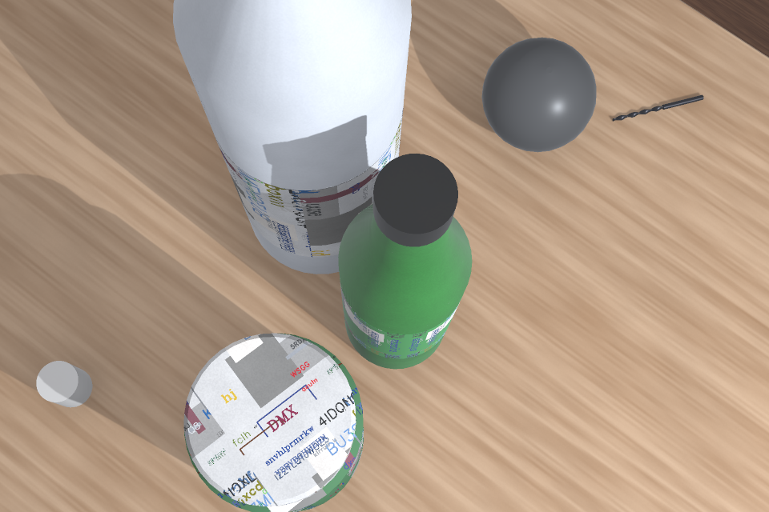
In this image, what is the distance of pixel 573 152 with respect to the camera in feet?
1.92

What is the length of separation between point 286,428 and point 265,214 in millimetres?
110

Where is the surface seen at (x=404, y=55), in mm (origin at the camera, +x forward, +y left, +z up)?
(356, -8, 75)

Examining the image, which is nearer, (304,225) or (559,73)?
(304,225)

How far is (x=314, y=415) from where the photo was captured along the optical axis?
419 millimetres

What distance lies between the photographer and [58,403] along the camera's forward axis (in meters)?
0.52

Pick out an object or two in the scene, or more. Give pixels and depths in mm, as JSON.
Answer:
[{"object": "cap", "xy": [64, 384], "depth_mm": 516}, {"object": "bottle", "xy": [404, 264], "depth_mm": 371}]

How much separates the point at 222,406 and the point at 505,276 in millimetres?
212

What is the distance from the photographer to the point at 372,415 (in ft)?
1.78

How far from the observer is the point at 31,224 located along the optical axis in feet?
1.86

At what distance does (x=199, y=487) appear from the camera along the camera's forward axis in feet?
1.74

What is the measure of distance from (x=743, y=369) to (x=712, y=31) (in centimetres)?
21.8

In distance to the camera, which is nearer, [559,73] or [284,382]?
[284,382]

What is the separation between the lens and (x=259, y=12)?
0.31 metres

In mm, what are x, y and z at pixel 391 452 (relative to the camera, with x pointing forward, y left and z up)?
(537, -4, -112)

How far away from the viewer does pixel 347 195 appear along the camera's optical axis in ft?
1.42

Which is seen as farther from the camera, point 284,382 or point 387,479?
point 387,479

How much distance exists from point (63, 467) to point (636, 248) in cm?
35.6
